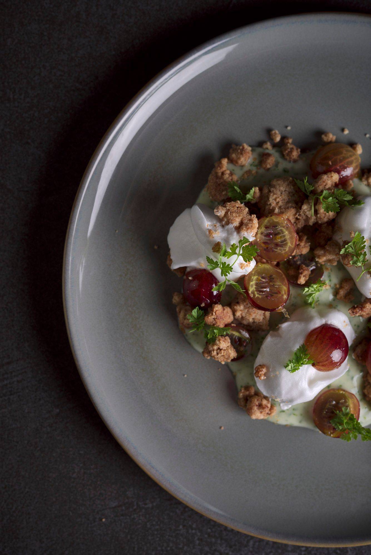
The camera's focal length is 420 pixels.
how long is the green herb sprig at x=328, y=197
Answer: ~0.034 meters.
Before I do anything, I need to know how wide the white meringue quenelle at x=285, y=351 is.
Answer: ~0.039 meters.
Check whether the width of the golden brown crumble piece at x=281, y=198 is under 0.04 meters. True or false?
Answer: True.
